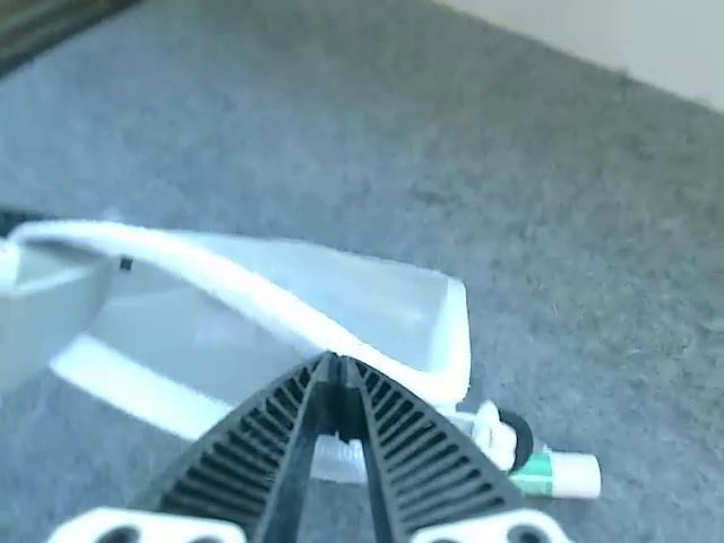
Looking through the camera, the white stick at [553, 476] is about 22.7 cm away.
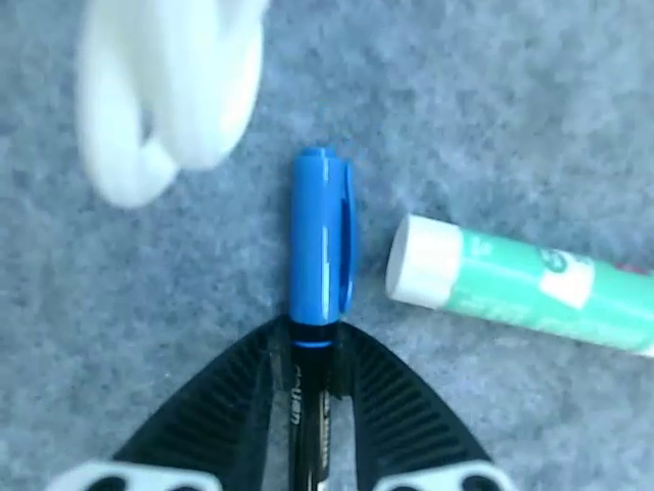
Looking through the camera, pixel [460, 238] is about 10.3 cm away.
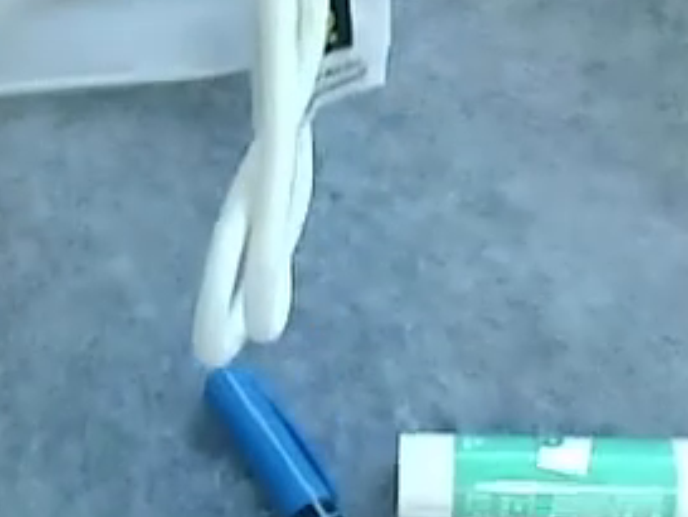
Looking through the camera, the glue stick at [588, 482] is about 23.9 cm away.
